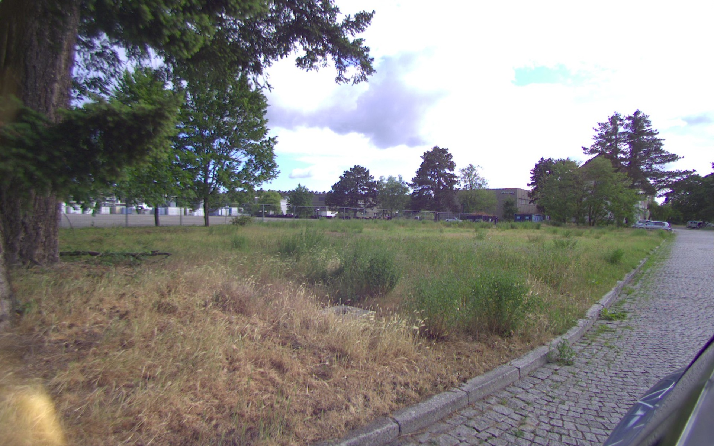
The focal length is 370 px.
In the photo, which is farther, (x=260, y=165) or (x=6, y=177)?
(x=260, y=165)

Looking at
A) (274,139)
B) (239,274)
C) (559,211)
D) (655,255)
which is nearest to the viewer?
(239,274)

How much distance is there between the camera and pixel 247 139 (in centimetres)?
2619

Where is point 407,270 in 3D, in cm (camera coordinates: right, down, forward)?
(113, 103, 759)

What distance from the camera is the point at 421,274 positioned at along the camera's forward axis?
775 cm

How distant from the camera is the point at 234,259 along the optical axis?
7.51 m

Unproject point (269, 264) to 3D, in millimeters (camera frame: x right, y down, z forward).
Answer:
(-1672, 878, 7429)

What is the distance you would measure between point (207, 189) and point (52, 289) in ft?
64.1

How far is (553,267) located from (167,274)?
755 centimetres

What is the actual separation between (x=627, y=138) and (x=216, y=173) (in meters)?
72.7

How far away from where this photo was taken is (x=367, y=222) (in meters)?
34.1

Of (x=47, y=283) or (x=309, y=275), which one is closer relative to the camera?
(x=47, y=283)

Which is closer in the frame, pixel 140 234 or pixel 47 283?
pixel 47 283

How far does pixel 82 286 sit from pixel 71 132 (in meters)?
1.78

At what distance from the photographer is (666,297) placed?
7367 millimetres

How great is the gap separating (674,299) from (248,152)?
24.5 m

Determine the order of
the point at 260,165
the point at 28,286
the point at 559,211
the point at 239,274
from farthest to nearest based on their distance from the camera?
1. the point at 559,211
2. the point at 260,165
3. the point at 239,274
4. the point at 28,286

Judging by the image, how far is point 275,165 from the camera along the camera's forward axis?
27.7m

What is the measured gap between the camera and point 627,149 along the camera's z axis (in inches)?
2562

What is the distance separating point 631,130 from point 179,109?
83.3 m

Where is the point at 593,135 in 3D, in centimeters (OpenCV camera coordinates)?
(4582, -1512, 7002)

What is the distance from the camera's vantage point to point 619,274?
358 inches

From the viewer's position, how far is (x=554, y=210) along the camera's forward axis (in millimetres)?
57252
